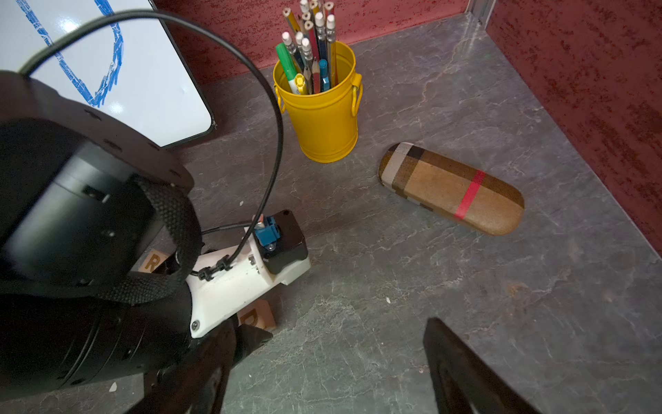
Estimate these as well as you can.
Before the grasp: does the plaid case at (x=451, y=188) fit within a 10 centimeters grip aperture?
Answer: yes
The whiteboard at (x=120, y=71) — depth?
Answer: 28.4 centimeters
